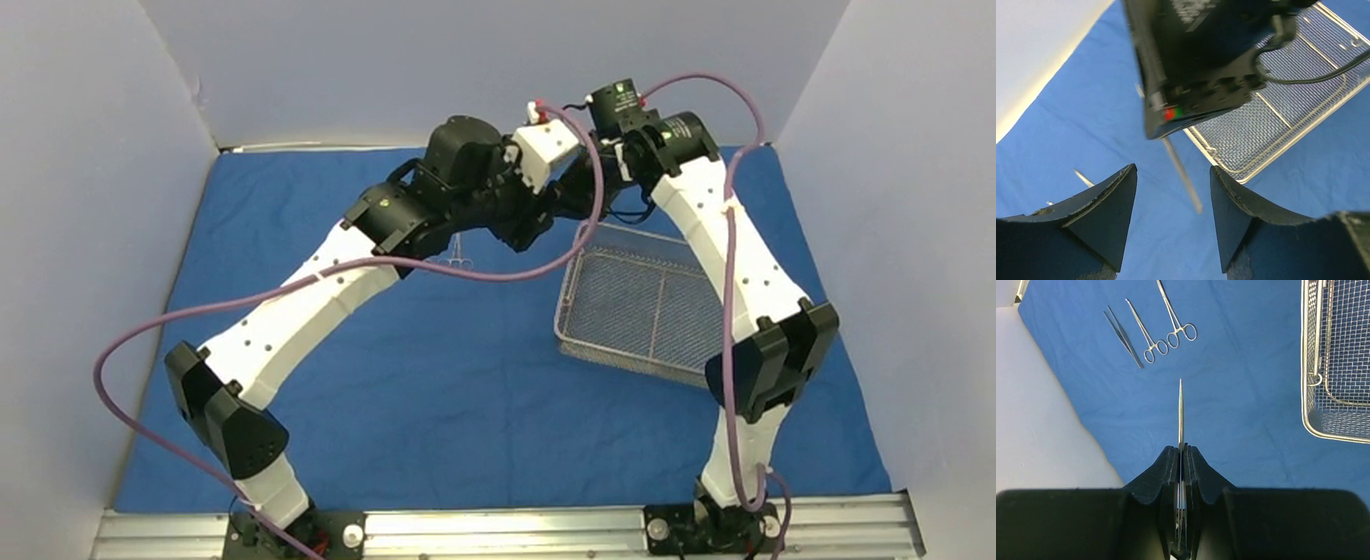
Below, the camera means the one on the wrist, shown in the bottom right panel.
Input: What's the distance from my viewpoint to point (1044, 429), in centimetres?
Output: 69.7 centimetres
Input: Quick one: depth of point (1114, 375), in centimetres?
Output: 56.0 centimetres
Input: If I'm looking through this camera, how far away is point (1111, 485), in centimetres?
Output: 82.1 centimetres
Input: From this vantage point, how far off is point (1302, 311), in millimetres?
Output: 231 millimetres
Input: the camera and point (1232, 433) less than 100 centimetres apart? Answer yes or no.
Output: yes
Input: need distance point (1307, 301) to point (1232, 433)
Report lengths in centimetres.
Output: 26.3 centimetres
